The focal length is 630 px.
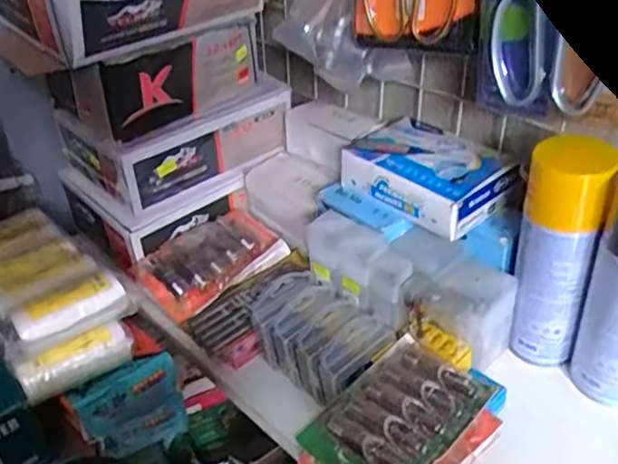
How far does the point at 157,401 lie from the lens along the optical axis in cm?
56.9

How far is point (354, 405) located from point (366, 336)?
0.249 feet

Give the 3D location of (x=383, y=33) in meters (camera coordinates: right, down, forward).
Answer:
(0.066, -0.175, 0.555)

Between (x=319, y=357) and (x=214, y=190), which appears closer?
(x=319, y=357)

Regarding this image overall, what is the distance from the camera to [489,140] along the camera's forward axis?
0.649 m

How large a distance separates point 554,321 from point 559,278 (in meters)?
0.047

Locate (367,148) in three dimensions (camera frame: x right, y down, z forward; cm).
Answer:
(5.8, -8.3, 62.3)

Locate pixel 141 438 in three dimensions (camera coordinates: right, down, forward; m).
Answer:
(-0.153, 0.189, 0.575)

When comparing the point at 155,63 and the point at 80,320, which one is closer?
the point at 80,320

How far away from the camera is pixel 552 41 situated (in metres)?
0.457

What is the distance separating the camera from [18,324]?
0.488m

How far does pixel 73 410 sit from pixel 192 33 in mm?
365

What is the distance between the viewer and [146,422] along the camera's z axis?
57.1 cm

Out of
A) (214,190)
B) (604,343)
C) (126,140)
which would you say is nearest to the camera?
(604,343)

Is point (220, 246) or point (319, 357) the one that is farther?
point (220, 246)

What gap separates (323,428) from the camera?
18.53 inches

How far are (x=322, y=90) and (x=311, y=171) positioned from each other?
0.378 feet

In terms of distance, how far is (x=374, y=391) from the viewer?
49.7 centimetres

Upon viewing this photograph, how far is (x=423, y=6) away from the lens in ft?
1.750

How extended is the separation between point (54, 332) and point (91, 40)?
0.818 feet

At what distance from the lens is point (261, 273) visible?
2.115 ft

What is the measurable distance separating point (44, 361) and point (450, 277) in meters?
0.350

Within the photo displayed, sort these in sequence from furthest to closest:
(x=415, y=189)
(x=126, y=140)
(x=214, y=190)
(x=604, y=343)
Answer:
1. (x=214, y=190)
2. (x=126, y=140)
3. (x=415, y=189)
4. (x=604, y=343)
